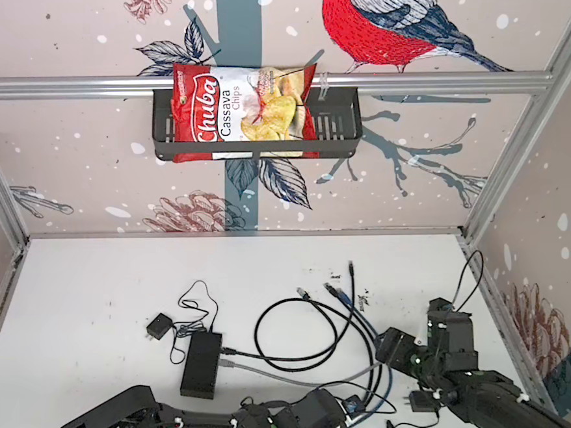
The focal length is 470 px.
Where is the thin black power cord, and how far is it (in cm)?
(206, 315), 106.8 cm
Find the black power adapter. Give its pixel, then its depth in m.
(159, 326), 1.040 m
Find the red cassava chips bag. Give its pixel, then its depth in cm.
(211, 103), 90.6 cm
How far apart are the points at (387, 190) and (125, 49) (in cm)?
71.1
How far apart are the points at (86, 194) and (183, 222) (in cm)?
26.0
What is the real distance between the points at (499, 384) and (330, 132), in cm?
57.5
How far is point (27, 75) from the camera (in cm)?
96.0
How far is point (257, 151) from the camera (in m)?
0.93
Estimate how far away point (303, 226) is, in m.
1.28
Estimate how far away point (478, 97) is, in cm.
101.1
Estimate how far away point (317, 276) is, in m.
1.17
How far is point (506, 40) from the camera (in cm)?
91.8
